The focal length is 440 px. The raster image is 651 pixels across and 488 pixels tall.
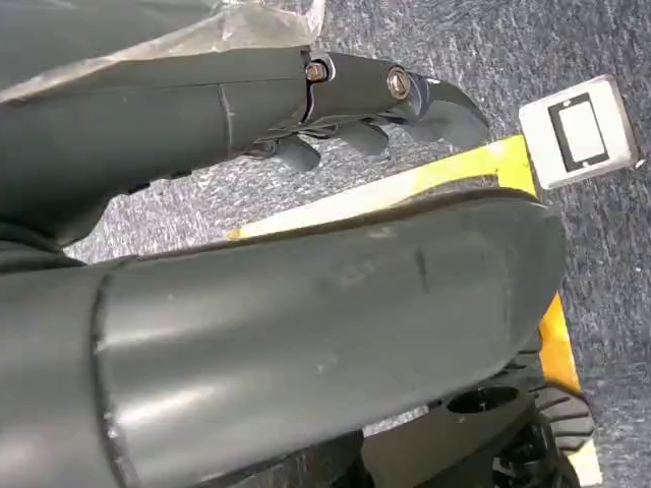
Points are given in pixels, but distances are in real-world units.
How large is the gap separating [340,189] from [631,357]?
16.34 inches

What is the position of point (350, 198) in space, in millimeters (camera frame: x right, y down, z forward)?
(35, -61, 597)

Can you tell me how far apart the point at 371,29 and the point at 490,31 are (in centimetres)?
14.5

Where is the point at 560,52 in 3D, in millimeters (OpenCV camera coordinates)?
(264, -215, 476)

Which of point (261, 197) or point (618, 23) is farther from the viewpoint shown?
point (261, 197)

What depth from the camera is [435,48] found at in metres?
0.53

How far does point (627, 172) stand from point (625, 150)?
2.4 cm

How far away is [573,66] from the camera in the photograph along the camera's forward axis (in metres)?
0.47

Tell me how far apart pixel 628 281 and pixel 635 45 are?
0.847ft

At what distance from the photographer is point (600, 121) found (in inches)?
18.41

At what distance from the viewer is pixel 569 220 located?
1.615 feet

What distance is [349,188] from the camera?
23.62 inches

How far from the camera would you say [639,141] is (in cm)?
45.8

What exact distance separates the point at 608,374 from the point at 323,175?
439mm

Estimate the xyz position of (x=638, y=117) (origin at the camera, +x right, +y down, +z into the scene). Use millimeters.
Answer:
(341, -138, 457)

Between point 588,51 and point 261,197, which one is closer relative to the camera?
point 588,51

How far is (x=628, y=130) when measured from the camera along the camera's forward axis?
0.46 metres

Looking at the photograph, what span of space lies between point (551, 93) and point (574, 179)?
0.336ft

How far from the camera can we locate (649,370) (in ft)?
1.61

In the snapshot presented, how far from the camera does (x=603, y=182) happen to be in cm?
47.5
